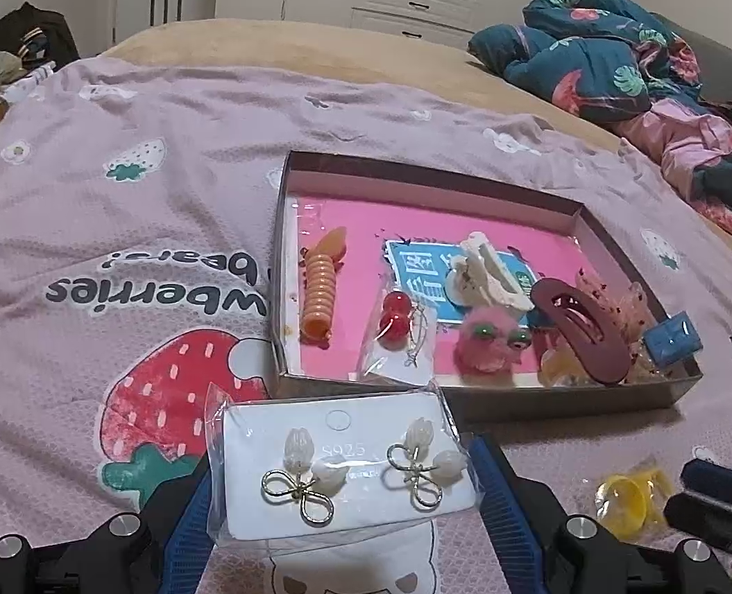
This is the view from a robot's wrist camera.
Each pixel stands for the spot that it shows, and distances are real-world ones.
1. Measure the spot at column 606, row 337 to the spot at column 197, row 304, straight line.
approx. 0.244 m
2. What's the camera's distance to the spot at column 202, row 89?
approx. 0.502 m
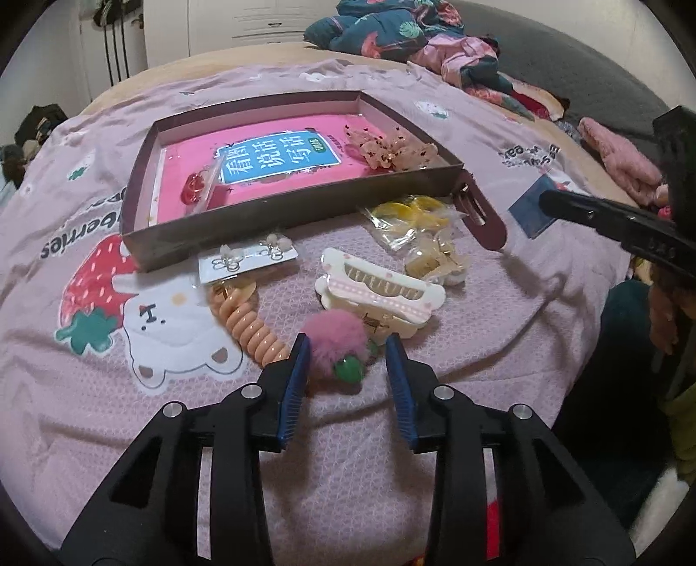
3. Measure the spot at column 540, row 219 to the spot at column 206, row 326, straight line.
approx. 0.234 m
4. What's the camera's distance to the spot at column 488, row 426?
approx. 0.061 m
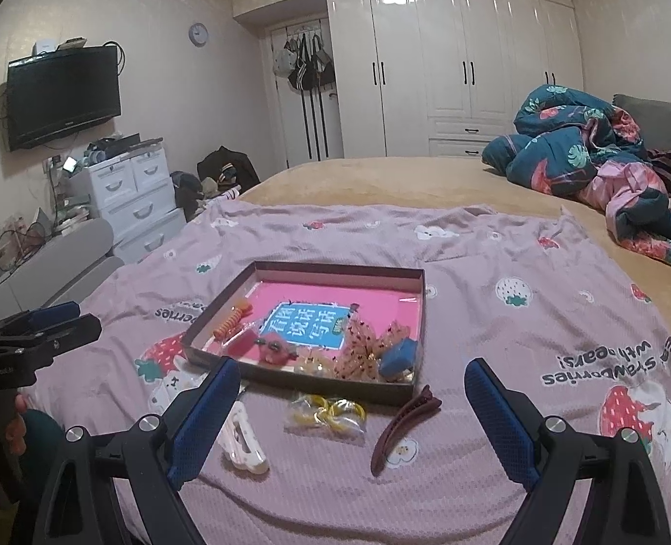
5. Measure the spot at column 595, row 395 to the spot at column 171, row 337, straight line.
approx. 0.596 m
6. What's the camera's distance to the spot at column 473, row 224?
approx. 0.649 m
